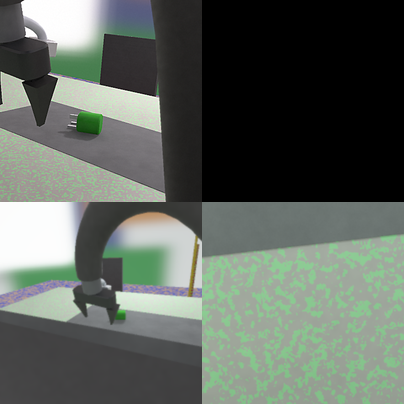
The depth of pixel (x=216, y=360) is sixteen centimetres.
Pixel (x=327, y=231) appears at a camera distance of fifteen centimetres.
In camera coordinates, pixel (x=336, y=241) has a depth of fifteen centimetres.
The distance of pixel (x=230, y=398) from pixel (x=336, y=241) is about twelve centimetres.
